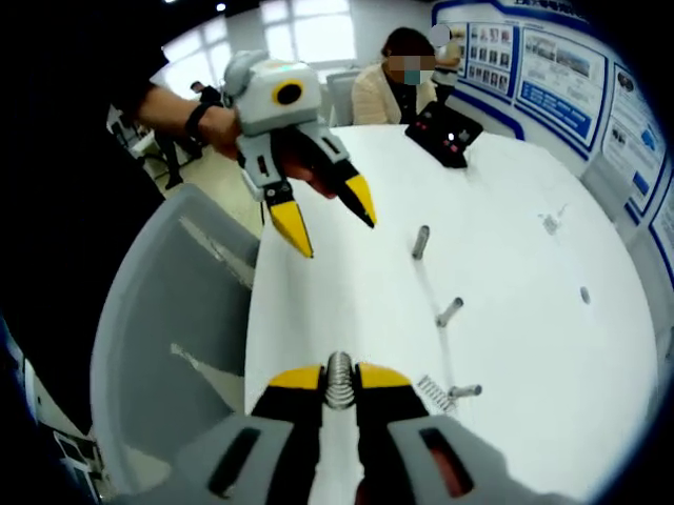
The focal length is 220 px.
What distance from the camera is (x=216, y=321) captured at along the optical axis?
0.276 metres

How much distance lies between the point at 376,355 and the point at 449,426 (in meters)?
0.192

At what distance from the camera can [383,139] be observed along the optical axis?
1.797 ft

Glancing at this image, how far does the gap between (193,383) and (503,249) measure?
501 millimetres

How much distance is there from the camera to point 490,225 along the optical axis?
33.2 centimetres

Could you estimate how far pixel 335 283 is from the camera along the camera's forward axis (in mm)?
290

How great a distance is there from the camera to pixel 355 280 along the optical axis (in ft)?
0.956

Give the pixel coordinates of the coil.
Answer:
(337, 382)

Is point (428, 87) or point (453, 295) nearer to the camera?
point (453, 295)

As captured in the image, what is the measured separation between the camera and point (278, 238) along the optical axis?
34.7 cm

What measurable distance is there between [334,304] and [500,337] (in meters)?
0.227

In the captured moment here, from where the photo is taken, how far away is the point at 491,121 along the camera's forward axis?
199.5 centimetres

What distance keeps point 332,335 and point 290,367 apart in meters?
0.063

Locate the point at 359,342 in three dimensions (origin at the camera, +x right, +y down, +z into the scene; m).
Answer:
(0.022, 0.093, 0.241)

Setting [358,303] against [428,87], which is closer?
[358,303]

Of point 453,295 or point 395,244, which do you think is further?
point 395,244

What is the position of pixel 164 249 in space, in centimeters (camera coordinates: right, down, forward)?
(-21.9, -1.4, 21.2)

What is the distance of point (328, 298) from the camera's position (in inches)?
10.95
